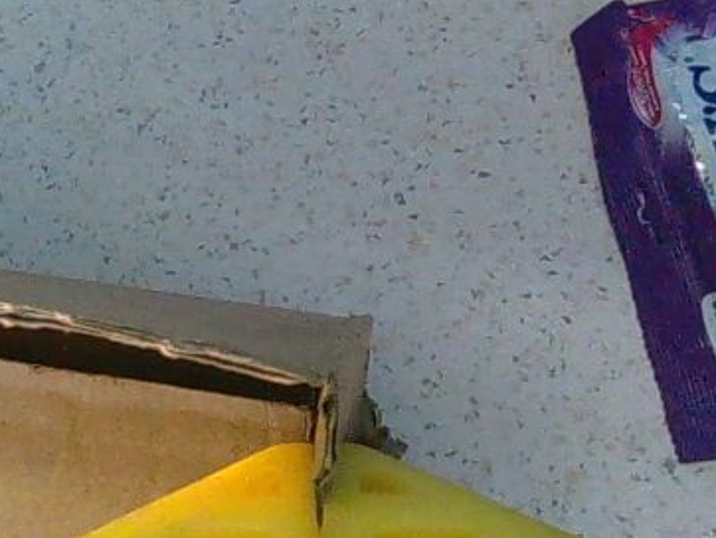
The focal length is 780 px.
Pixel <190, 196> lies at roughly 0.27 meters from the camera.
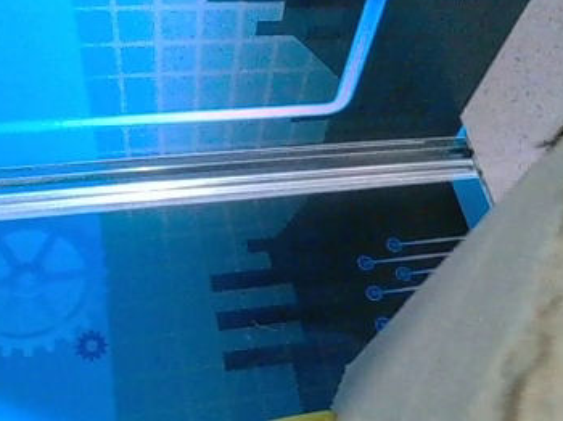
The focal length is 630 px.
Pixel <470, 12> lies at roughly 0.59 meters from the camera.
